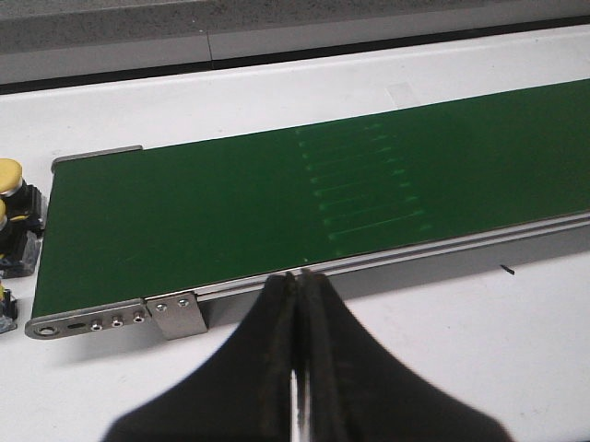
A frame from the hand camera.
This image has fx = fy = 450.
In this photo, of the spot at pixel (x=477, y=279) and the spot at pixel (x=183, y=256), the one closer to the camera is the spot at pixel (x=183, y=256).
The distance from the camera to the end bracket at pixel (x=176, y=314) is 0.34m.
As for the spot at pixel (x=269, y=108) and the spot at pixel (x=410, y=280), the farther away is the spot at pixel (x=269, y=108).
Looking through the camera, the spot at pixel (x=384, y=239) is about 0.34m away.
